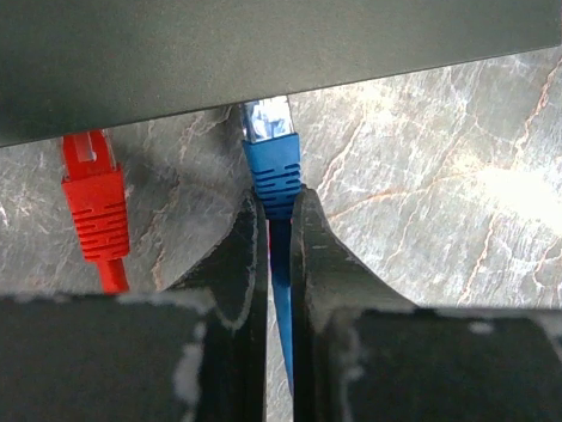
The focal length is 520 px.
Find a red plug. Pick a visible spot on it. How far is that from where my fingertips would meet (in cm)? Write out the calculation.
Where the fingertips would meet: pixel (282, 201), depth ~ 14.9 cm
Red plug: pixel (92, 183), depth ~ 12.0 cm
Forward = object depth - fingertip depth = 12.0 - 14.9 = -2.9 cm
Right of the fingertips ~ -4.3 cm
Down from the fingertips ~ -0.8 cm
Straight-line distance = sqrt(forward**2 + right**2 + down**2) = sqrt((-2.9)**2 + (-4.3)**2 + (-0.8)**2) = 5.2 cm
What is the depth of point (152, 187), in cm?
14.3
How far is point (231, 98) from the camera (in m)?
0.116
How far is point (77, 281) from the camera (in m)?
0.141
